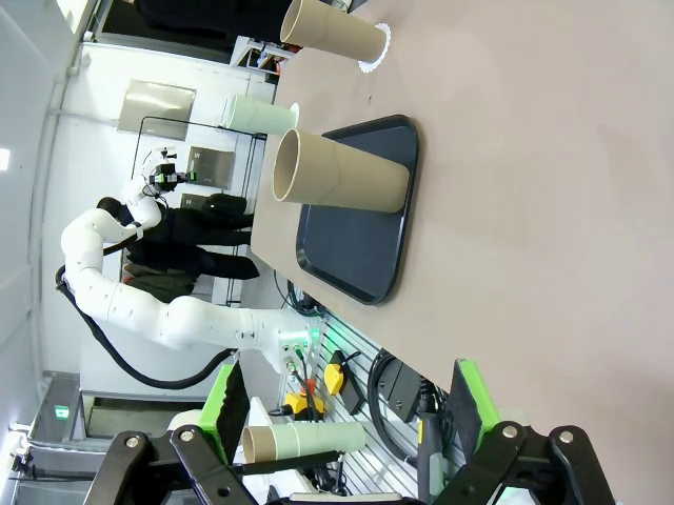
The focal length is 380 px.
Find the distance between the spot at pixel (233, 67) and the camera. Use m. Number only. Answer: 3.83
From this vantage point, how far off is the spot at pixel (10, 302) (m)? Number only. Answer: 2.66
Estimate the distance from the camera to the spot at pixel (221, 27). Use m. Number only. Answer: 2.03
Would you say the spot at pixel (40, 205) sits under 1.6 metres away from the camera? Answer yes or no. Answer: No.
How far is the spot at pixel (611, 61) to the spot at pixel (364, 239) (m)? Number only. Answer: 0.41
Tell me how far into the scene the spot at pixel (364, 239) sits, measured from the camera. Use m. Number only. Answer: 0.56
